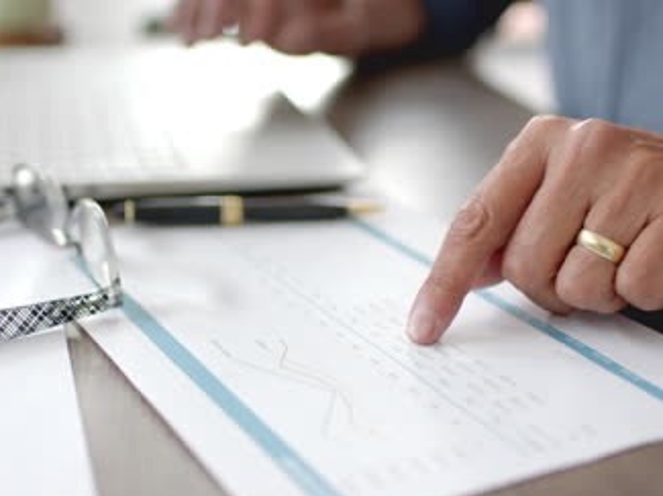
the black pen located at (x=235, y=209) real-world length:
130 mm
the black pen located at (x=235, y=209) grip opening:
14 mm
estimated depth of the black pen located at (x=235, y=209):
674 mm
